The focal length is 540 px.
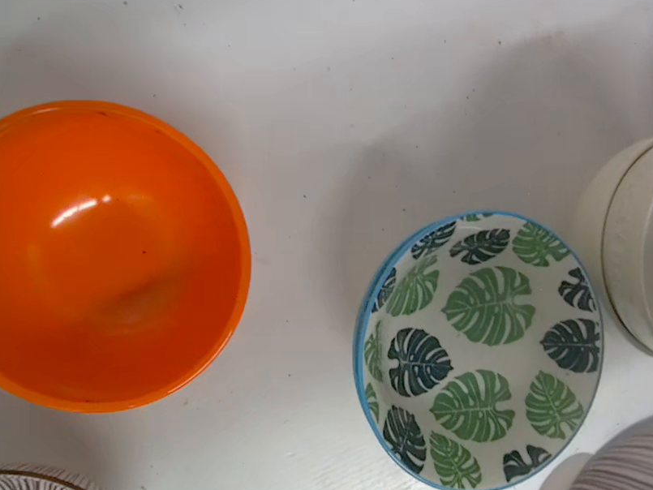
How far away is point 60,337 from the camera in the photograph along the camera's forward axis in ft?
0.836

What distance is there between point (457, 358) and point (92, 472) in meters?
0.189

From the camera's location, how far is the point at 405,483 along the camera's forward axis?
1.000ft

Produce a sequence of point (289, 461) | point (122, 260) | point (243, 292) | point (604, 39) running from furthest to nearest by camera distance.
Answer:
point (604, 39), point (289, 461), point (122, 260), point (243, 292)

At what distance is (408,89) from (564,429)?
0.611ft

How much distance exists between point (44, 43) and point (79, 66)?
0.052ft

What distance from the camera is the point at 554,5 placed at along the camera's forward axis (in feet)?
1.034

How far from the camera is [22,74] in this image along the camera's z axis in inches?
10.92

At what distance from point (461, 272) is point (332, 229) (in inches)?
2.83

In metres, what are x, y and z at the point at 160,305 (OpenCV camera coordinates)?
(-0.076, 0.028, 0.275)

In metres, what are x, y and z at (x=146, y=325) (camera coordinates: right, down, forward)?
(-0.081, 0.037, 0.270)

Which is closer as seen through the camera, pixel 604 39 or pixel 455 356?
pixel 455 356

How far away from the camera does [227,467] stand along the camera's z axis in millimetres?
290

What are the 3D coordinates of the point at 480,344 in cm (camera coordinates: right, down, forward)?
(8.5, 5.1, 28.6)

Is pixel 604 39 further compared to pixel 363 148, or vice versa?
pixel 604 39

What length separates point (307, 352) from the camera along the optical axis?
0.296 meters

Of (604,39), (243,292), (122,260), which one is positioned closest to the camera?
(243,292)

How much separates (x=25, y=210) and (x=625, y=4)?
338 millimetres

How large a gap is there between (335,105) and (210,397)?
6.12 inches

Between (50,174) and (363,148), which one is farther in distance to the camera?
(363,148)

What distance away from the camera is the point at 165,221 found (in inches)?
10.81

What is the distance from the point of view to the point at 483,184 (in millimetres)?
310

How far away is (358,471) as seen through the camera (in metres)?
0.301
